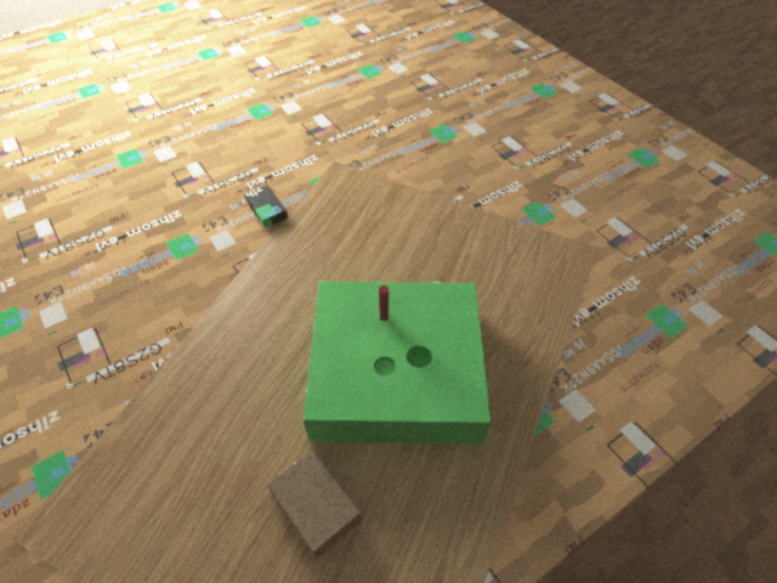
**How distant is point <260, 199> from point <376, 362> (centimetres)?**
about 26.4 centimetres

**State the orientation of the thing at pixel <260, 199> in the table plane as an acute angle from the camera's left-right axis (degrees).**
about 57 degrees

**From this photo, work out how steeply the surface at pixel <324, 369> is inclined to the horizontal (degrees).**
about 0 degrees

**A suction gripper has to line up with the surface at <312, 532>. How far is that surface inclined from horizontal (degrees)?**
about 0 degrees

